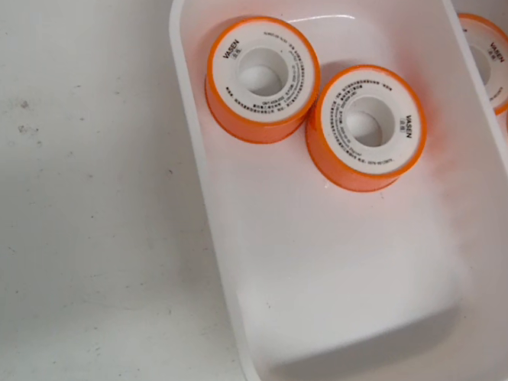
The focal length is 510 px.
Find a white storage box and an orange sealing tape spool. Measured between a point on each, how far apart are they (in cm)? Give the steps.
White storage box: pixel (386, 291), depth ≈ 31.0 cm
Orange sealing tape spool: pixel (264, 61), depth ≈ 32.6 cm
Gap in the image plane ≈ 15.1 cm
Depth gap = 32.6 - 31.0 = 1.6 cm
Straight-line distance = √(gap in the image plane² + depth gap²) = √(15.1² + 1.6²) = 15.2 cm
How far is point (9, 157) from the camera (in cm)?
30.6
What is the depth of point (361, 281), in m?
0.310
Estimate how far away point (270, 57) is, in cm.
32.2
